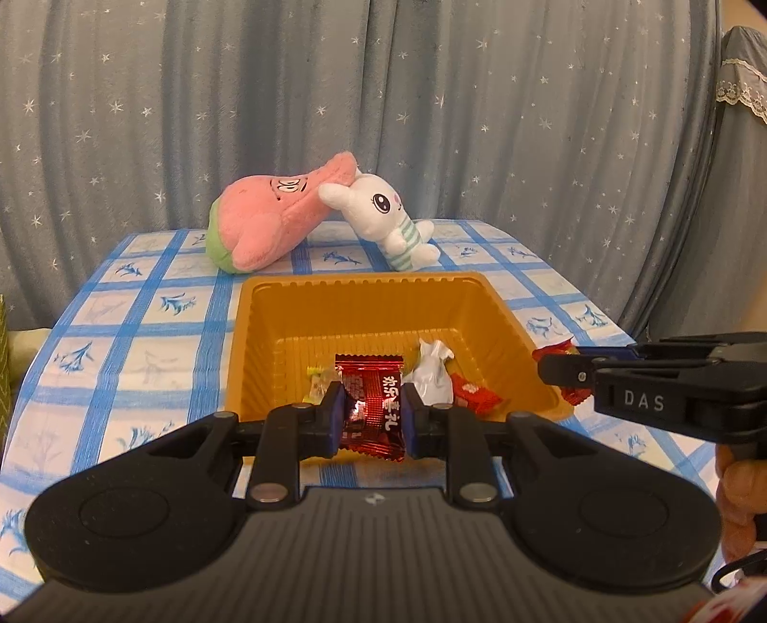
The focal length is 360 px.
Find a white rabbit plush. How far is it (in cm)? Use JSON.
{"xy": [368, 204], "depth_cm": 45.6}
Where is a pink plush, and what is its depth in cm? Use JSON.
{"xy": [267, 215], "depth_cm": 44.4}
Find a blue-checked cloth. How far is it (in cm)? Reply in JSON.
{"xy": [134, 362], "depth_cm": 32.4}
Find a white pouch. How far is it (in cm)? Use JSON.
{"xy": [430, 377], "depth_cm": 31.4}
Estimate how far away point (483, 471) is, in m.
0.07
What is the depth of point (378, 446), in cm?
14.5
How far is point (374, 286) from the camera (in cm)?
38.2
